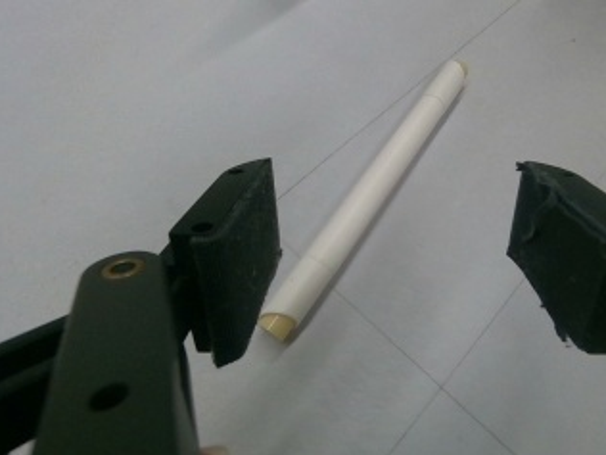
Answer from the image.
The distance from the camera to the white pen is 0.16 m.
